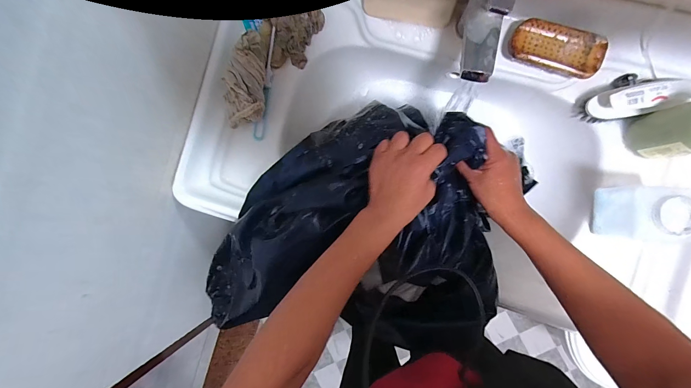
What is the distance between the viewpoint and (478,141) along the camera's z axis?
0.399 metres

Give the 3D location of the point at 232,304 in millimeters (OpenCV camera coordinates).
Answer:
(-190, 187, 518)

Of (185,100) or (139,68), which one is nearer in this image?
(139,68)

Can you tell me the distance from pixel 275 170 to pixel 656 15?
56.9 centimetres

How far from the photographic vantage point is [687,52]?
44.9 cm

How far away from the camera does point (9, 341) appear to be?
1.078ft

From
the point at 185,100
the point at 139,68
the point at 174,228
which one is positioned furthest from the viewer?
the point at 174,228

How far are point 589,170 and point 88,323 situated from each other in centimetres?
81.6

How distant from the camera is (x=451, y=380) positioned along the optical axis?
37.0 cm

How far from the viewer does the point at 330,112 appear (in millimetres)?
619

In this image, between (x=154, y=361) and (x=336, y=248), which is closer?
(x=336, y=248)

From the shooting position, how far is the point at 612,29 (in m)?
0.461

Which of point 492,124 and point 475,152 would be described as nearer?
point 475,152

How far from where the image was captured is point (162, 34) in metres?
0.423

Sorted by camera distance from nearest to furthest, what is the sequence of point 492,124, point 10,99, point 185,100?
point 10,99 → point 185,100 → point 492,124

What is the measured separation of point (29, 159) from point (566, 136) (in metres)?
0.735

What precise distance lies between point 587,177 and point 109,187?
2.400 ft

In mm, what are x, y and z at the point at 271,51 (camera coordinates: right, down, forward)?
(-130, -250, 539)

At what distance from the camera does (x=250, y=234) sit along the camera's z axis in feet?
1.557

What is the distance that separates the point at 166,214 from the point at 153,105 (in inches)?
7.56

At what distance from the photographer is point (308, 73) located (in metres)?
0.566

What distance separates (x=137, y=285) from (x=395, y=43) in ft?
1.944

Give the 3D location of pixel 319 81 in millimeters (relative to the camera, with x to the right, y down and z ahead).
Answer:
(-49, -213, 584)
